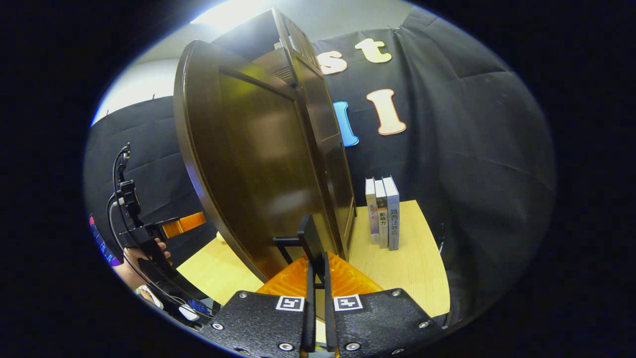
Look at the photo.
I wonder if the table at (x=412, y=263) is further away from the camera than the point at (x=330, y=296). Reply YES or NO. YES.
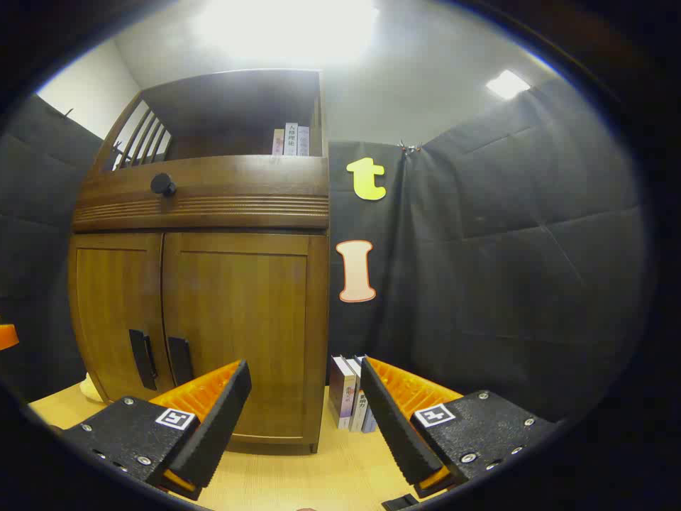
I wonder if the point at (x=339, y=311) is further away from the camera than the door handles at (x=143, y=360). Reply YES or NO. YES.
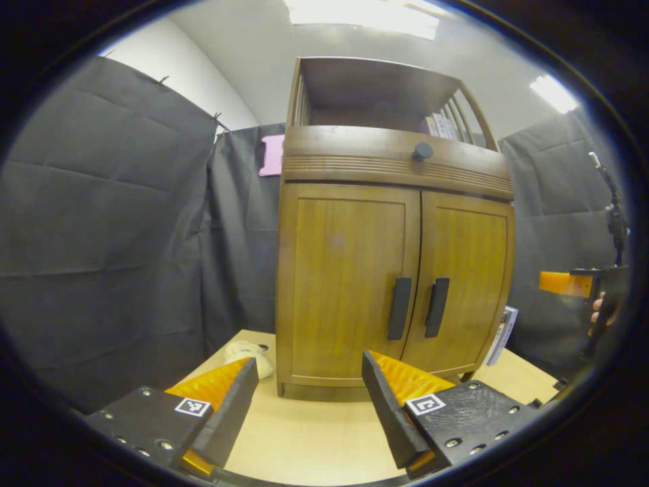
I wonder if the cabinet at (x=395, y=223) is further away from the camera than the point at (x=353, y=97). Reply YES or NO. NO.
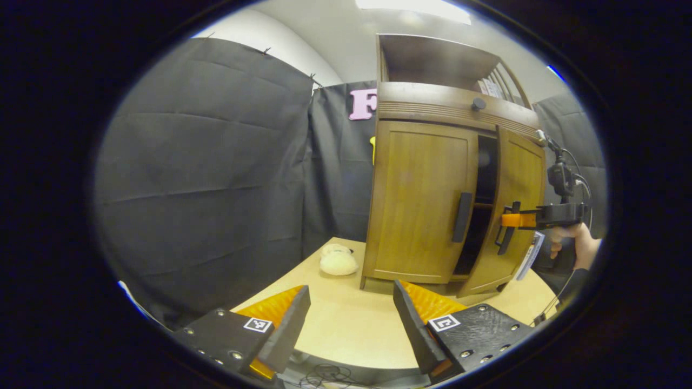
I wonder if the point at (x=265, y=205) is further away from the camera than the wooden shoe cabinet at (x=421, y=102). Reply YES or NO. YES.
